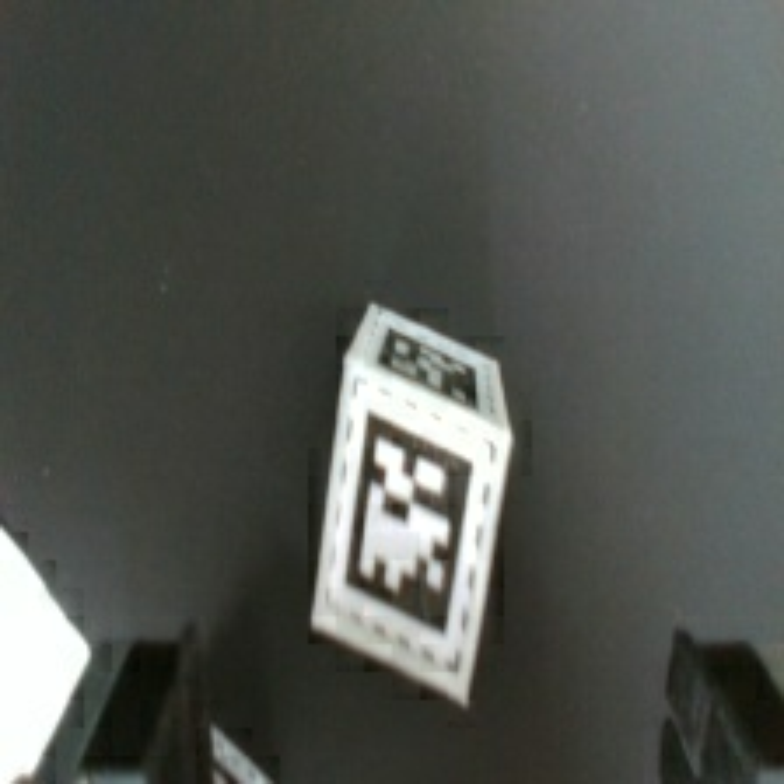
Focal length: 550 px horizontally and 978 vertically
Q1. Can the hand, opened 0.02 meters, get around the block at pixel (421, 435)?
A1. No.

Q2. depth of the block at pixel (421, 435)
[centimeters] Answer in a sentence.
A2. The range from the camera to the block at pixel (421, 435) is 10.0 centimeters.

